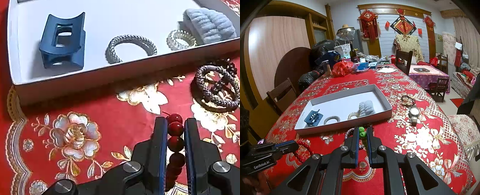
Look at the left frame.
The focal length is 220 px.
The white tray near column 90, row 17 and the point at column 220, row 162 sit about 282 millimeters from each other.
The camera sees the pale blue scrunchie near column 209, row 24 at a depth of 272 millimeters.
Between the point at column 101, row 127 and the white tray near column 90, row 17, the one that lies farther from the camera is the white tray near column 90, row 17.
The point at column 103, row 55 appears at a camera distance of 263 millimeters.
